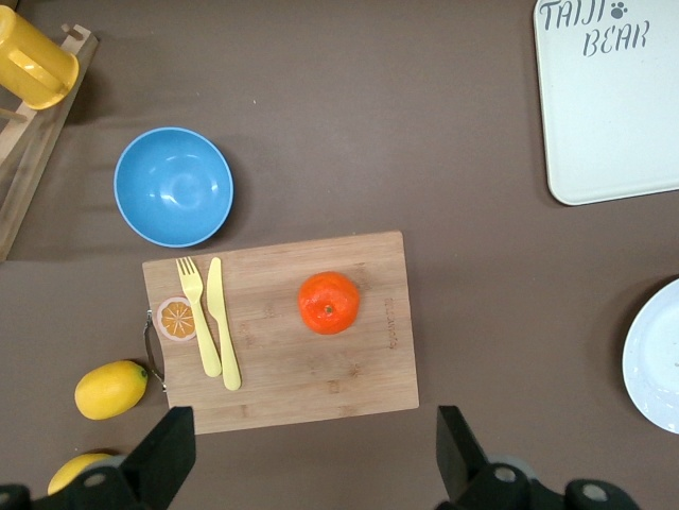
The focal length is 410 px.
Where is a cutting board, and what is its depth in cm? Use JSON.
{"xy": [302, 376], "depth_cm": 53.8}
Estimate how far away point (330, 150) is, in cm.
51.3
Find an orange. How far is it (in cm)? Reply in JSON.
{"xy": [329, 298], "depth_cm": 46.7}
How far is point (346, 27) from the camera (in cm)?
49.5
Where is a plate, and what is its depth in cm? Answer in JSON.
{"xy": [651, 345], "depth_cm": 54.8}
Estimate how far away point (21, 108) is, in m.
0.441
